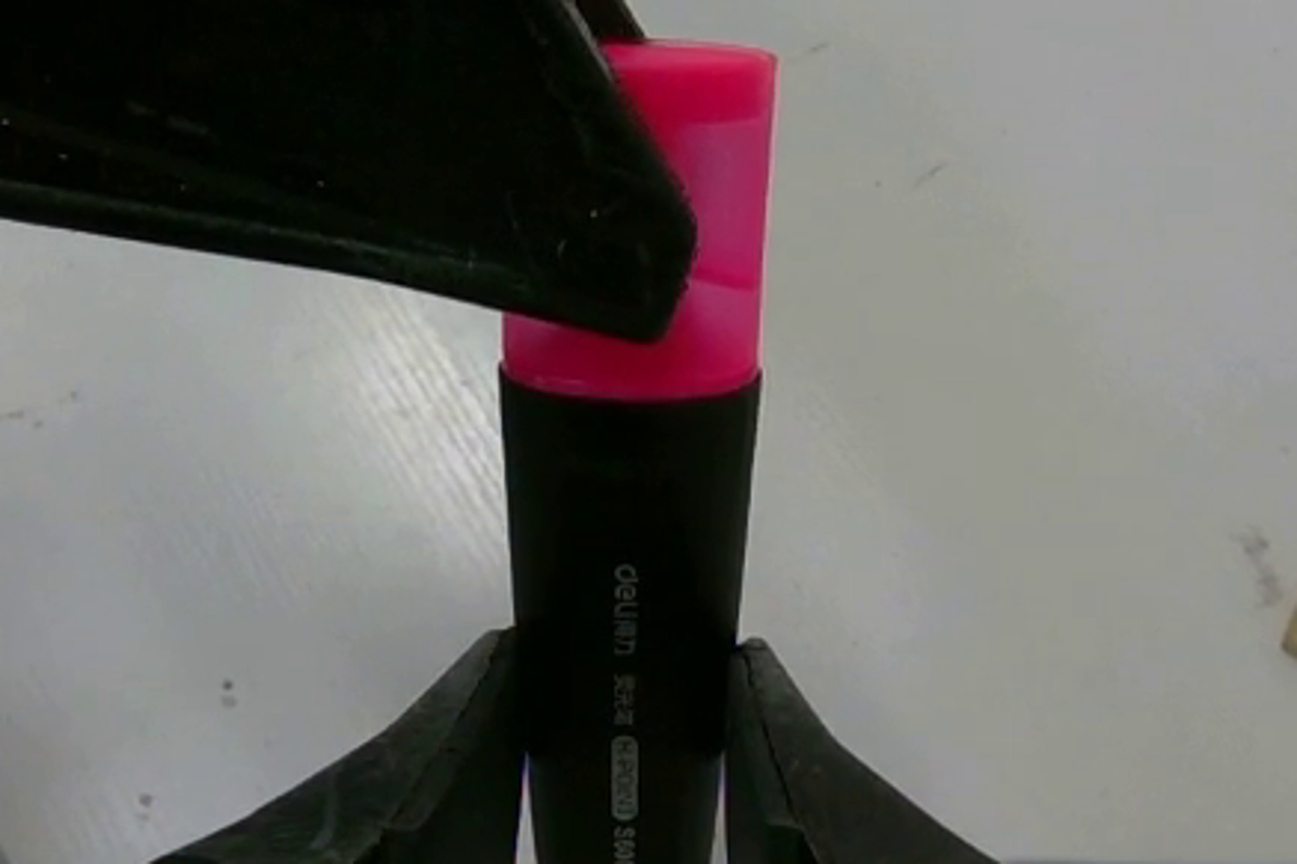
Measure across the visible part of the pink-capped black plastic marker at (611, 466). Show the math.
Actual size ≈ 2.7 cm
Opposite edges: (506, 461), (752, 474)
Apparent size = √((752 − 506)² + (474 − 461)²) = 246 px
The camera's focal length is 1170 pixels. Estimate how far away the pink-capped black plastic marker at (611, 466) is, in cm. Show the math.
Depth = focal length × actual size / apparent size = 1170 × 2.7 / 246 = 12.8 cm
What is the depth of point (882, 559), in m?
0.383
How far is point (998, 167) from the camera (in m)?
0.416
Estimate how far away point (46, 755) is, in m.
0.366
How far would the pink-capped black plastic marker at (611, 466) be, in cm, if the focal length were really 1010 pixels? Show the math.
Depth = focal length × actual size / apparent size = 1010 × 2.7 / 246 = 11.1 cm
